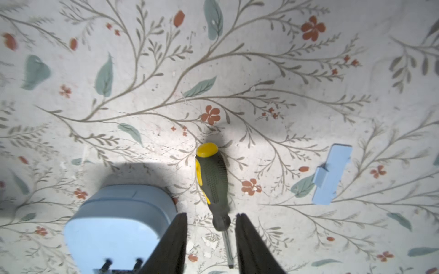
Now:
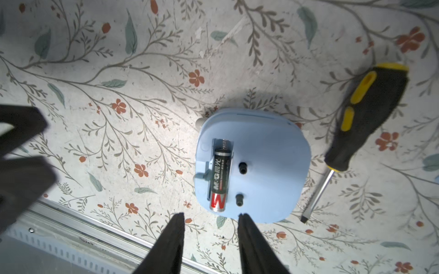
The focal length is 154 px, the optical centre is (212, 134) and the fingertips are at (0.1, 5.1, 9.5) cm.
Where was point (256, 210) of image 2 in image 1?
out of view
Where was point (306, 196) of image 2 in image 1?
[221, 248]
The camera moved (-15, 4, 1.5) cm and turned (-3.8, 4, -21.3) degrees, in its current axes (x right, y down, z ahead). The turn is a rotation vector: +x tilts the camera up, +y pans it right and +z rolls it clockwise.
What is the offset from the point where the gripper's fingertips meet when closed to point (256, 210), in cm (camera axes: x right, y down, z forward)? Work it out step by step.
In image 1: out of view, so can't triangulate
Depth by eye: about 13.6 cm
Right of the camera: about 3.9 cm
Down from the camera: about 6.3 cm
From the fingertips = (right, down, depth) - fingertips = (3.9, 6.3, 13.6) - (0.1, 5.1, 9.5) = (3.8, 1.2, 4.1) cm
If I closed now, would that point be between the fingertips? no
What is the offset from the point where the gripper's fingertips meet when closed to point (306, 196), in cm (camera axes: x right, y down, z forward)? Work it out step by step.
In image 1: (221, 248)
Lens distortion: small
Without the rotation = (221, 248) rotated by (3.8, -4, 21.3) degrees = (172, 228)
Disparity in x = 172 - 306 = -134 px
Pixels from centre = 172 - 212 = -40 px
Depth = (focal length * move right - pixels from centre * move ahead) / disparity = (154 * (-15) - (-40) * 1.5) / (-134) = (-2310 - (-60)) / (-134) = -2250 / (-134) = 16.8 cm
Right of the camera: about 10.3 cm
Down from the camera: about 6.4 cm
From the fingertips = (right, down, depth) - fingertips = (10.3, 6.4, 16.8) - (0.1, 5.1, 9.5) = (10.2, 1.3, 7.3) cm
If I closed now, would that point be between the fingertips? no
